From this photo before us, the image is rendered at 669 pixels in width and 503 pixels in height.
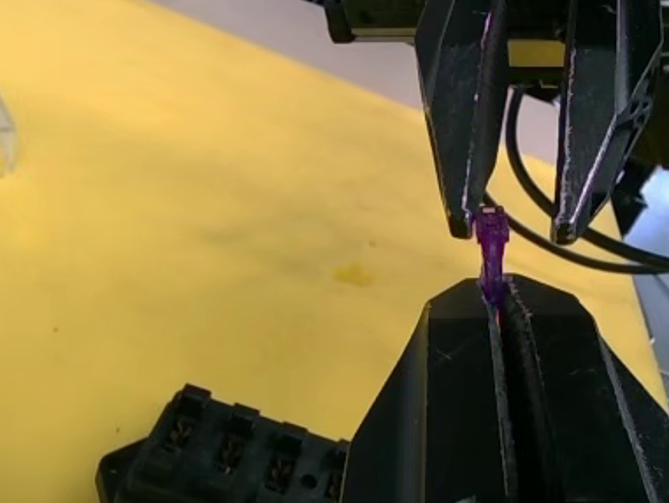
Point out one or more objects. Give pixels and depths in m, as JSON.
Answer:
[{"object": "purple fuse", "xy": [490, 247], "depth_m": 0.095}]

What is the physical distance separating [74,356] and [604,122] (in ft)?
0.649

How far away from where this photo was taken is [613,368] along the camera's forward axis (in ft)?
0.227

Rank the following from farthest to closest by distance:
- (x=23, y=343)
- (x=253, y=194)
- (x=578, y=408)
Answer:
(x=253, y=194) → (x=23, y=343) → (x=578, y=408)

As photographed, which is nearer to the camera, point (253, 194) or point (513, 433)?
point (513, 433)

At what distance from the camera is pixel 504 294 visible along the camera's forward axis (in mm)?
85

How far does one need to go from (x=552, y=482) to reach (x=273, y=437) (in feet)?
0.507

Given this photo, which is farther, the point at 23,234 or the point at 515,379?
the point at 23,234

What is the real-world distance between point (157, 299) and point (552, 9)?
0.616ft

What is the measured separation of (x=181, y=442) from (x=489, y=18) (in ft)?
0.452

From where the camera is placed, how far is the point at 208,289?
0.940 ft

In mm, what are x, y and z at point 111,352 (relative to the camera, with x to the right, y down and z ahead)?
(-75, 34, 248)

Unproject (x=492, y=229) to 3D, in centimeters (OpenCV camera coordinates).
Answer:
(2.2, -0.3, 9.5)

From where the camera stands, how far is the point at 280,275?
1.007ft

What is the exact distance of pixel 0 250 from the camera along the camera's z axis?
0.892 feet

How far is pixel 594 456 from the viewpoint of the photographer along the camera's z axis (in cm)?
6.0

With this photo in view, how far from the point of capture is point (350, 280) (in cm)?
31.9

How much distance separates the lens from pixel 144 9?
1.651ft
